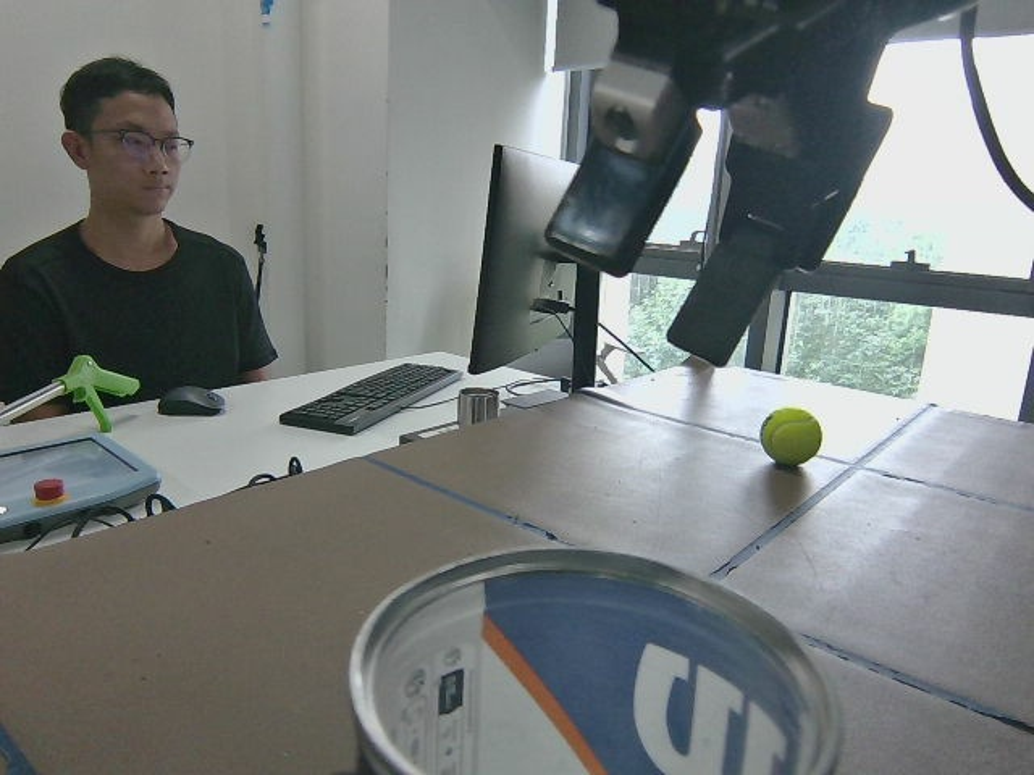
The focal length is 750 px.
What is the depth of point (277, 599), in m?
0.526
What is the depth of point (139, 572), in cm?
55.4
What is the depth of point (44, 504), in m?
0.825
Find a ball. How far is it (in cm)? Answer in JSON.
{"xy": [792, 431], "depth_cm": 83.3}
